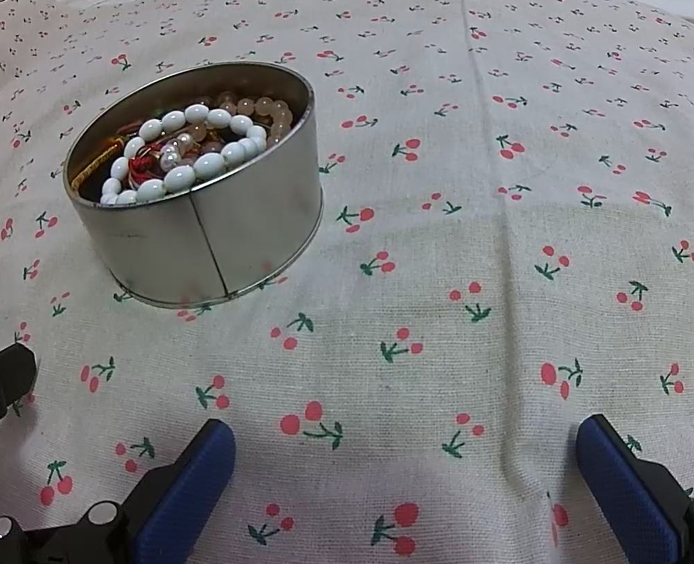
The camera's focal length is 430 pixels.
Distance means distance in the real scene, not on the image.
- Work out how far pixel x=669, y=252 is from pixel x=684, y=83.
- 8.2 in.
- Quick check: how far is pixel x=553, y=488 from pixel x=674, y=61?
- 14.1 in.
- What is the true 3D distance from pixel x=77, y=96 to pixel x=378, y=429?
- 11.8 in.
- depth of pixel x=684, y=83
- 8.5 in.
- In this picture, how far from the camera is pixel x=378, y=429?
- 4.4 in.
